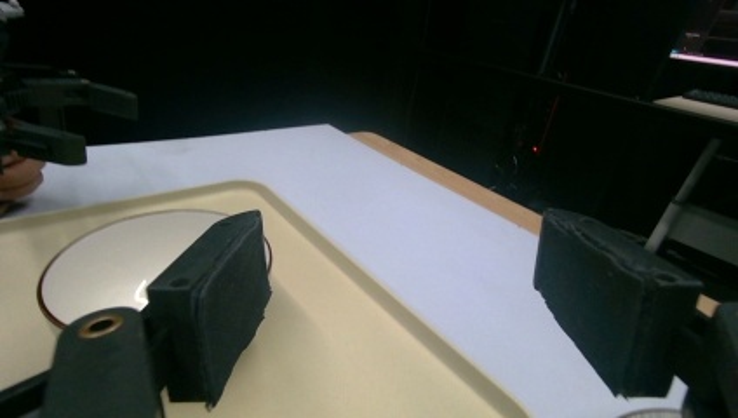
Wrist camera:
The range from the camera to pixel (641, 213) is 147.9 centimeters.
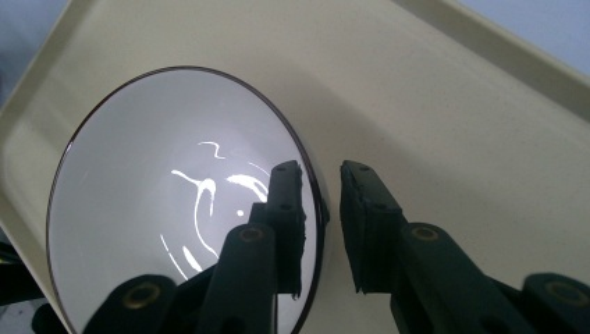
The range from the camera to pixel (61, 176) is 11.6 centimeters.
